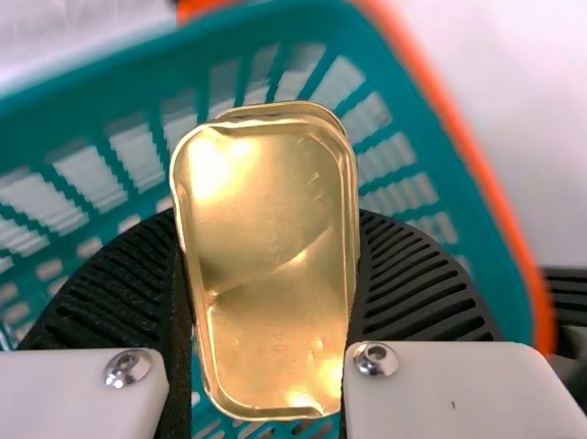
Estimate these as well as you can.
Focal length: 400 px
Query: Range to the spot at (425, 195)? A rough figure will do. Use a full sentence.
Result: Measured from the camera, the spot at (425, 195) is 299mm away.
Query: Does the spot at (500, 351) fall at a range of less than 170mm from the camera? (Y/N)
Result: Y
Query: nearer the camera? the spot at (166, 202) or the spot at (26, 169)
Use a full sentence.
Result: Of the spot at (166, 202) and the spot at (26, 169), nearest the camera position is the spot at (26, 169).
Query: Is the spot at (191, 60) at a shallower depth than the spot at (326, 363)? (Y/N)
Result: N
